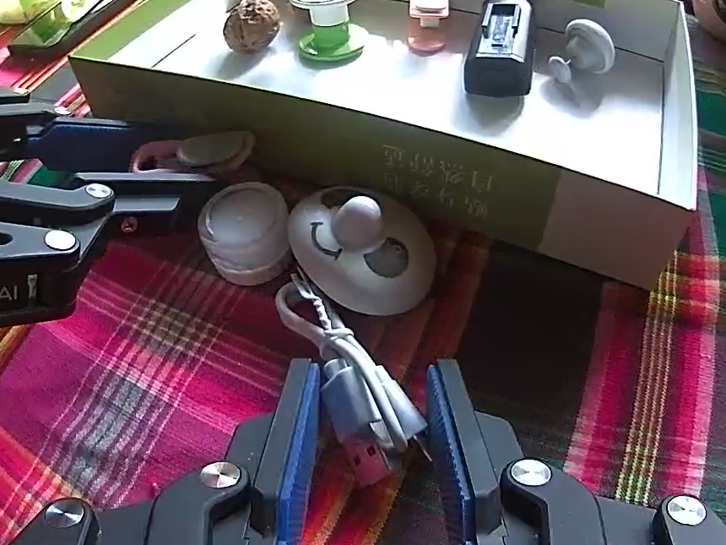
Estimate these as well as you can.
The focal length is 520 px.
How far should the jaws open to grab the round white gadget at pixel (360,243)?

approx. 4.2 cm

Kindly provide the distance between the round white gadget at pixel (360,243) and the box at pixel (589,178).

approx. 6.2 cm

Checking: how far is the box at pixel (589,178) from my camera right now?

approx. 12.2 cm

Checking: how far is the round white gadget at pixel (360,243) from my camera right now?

approx. 13.7 cm

